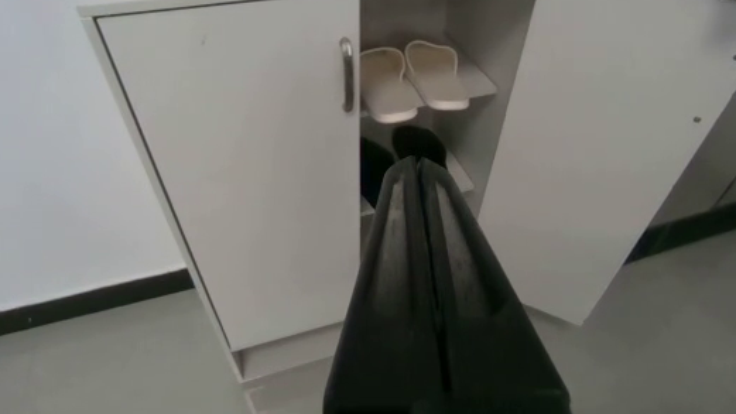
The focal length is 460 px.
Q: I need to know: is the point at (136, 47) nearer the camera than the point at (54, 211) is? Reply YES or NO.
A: YES
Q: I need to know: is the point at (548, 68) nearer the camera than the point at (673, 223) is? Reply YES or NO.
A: YES
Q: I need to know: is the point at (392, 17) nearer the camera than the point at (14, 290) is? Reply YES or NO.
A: YES
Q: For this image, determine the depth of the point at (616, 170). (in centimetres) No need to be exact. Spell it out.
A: sixty-seven centimetres
